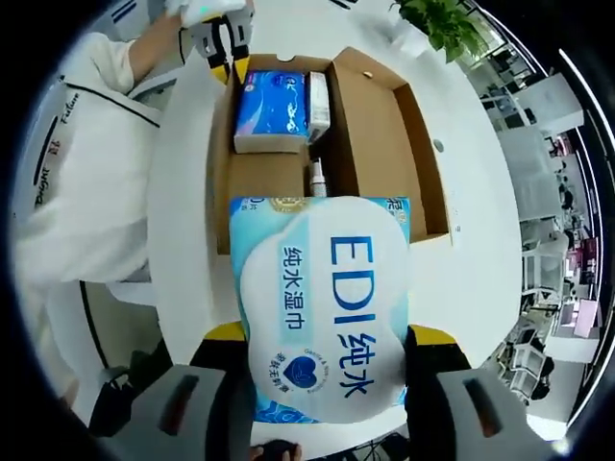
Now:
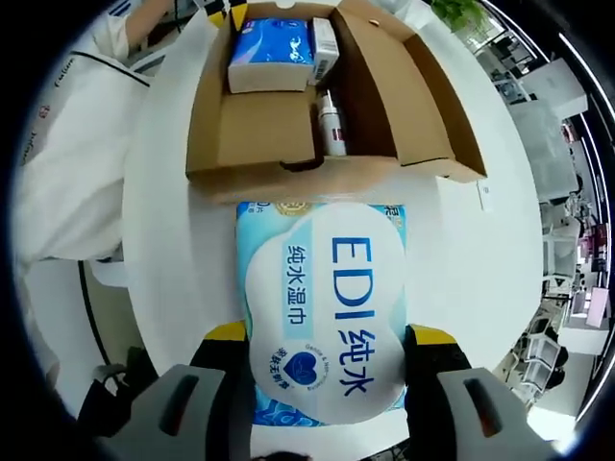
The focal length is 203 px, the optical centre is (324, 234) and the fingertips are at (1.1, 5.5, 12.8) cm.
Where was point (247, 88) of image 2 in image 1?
[250, 150]
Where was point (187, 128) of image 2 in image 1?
[203, 188]
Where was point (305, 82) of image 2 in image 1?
[299, 147]
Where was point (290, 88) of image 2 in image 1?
[287, 150]
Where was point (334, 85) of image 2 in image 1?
[324, 153]
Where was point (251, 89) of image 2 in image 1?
[253, 151]
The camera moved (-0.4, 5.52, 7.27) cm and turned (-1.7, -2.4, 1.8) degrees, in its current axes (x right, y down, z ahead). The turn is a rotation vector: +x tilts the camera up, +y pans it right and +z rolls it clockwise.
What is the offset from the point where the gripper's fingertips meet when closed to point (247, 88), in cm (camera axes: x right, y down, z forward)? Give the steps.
Match in image 1: (250, 150)
Lens distortion: too large to triangulate
Estimated depth ≈ 19.1 cm
Right of the camera ≈ -9.6 cm
Down from the camera ≈ -18.2 cm
From the fingertips = (right, down, depth) - fingertips = (-9.6, -18.2, 19.1) - (1.1, 5.5, 12.8) = (-10.7, -23.7, 6.3) cm
If I closed now, would that point be between the fingertips? no
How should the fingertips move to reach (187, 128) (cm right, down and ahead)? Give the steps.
Match in image 1: (203, 188)
Lens distortion: too large to triangulate
Estimated depth ≈ 18.0 cm
Right of the camera ≈ -16.6 cm
Down from the camera ≈ -13.0 cm
From the fingertips = (right, down, depth) - fingertips = (-16.6, -13.0, 18.0) - (1.1, 5.5, 12.8) = (-17.7, -18.5, 5.2) cm
If I closed now, would that point be between the fingertips? no
